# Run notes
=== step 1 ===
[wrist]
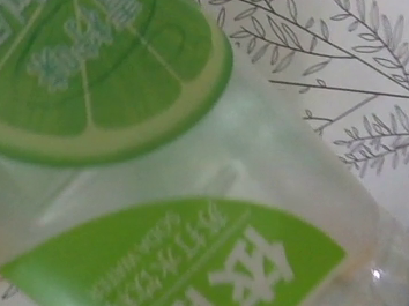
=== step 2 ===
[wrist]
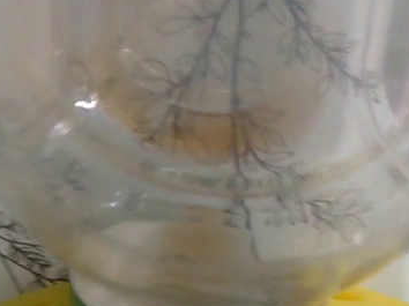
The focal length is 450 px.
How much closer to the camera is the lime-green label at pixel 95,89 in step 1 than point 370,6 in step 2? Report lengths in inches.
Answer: 1.3 in
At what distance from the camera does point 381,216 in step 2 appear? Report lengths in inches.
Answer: ~3.9 in
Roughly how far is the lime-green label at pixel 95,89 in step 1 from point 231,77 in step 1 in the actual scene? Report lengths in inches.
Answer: ~0.8 in
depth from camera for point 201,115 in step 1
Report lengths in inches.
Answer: ~2.6 in
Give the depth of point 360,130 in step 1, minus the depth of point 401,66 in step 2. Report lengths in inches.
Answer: 1.6 in
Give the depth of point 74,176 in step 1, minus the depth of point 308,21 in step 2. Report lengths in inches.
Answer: -1.3 in
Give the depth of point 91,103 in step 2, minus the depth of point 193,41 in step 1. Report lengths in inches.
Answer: 1.1 in
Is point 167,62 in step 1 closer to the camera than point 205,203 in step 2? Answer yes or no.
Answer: Yes
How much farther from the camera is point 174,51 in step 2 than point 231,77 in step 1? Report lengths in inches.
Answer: 1.0 in
